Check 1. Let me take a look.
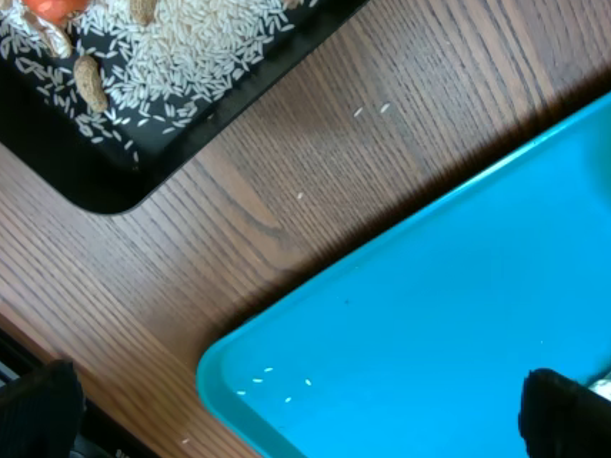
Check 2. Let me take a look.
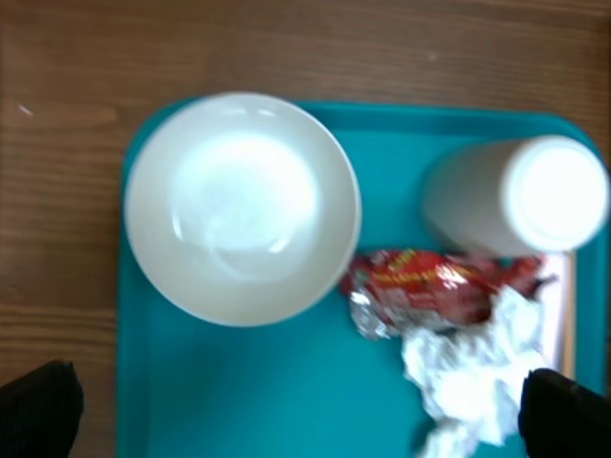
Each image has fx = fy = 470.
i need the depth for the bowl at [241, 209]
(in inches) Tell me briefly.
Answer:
Maybe 10.7 inches.
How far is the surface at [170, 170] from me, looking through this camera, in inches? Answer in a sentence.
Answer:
It's 9.6 inches away.
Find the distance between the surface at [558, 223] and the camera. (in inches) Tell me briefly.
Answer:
Maybe 8.7 inches.
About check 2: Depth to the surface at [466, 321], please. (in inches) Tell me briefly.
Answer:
Maybe 9.3 inches.
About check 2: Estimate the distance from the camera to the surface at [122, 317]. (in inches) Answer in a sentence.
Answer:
I'd estimate 10.4 inches.
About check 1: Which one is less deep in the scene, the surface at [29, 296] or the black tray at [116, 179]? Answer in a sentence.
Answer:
The black tray at [116, 179] is closer.
